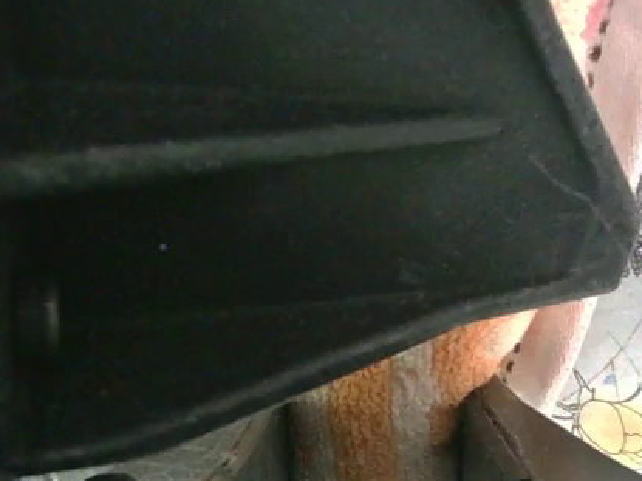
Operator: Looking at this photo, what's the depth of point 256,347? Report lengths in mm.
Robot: 67 millimetres
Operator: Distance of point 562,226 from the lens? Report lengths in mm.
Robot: 77 millimetres
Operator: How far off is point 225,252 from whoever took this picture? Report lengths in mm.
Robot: 64 millimetres
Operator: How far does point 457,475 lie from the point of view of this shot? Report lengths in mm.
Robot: 118 millimetres
